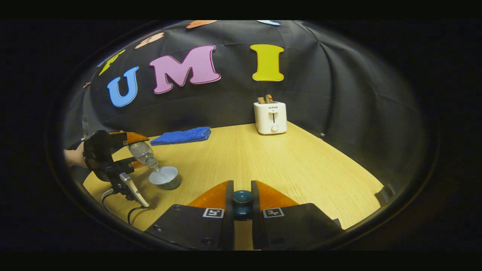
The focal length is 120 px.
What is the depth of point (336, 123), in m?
0.578
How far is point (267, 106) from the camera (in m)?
0.469
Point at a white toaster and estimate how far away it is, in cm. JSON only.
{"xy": [270, 112], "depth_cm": 47.6}
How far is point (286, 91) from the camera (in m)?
0.601
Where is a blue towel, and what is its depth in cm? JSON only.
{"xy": [198, 134], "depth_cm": 57.2}
